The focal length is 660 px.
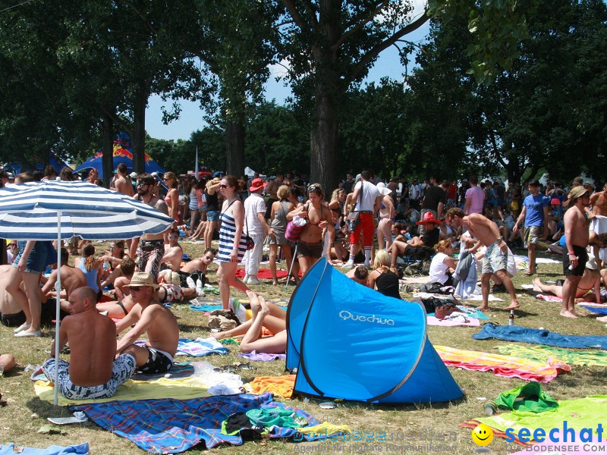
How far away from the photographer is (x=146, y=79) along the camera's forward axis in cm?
2254

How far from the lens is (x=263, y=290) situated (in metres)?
11.0

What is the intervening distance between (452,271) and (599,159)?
2513 cm

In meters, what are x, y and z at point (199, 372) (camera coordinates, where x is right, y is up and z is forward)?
(-1.00, -1.39, 6.29)

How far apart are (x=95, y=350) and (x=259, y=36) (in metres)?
11.5

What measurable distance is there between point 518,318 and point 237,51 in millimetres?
9238

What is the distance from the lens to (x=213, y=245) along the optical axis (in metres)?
16.1

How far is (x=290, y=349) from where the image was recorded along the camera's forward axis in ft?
20.5

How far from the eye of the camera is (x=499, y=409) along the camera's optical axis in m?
5.38

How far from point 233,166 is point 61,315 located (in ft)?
43.3

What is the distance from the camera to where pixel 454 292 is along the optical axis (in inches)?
434

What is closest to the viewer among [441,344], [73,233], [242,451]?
[242,451]

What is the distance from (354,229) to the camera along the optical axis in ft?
43.3

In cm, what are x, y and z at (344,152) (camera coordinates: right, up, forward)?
(272, 500, 4402)

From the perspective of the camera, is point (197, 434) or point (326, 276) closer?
point (197, 434)

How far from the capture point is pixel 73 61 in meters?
20.7

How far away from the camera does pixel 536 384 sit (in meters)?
5.33

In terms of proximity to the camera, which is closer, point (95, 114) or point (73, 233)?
point (73, 233)

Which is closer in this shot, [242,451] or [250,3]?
[242,451]

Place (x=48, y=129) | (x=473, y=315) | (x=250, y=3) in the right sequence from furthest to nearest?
(x=48, y=129), (x=250, y=3), (x=473, y=315)

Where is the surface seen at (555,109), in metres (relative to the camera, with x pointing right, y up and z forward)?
(6.88, 3.23, 17.98)

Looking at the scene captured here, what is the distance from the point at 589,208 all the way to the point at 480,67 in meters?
8.68

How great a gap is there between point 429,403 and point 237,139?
15.9 metres
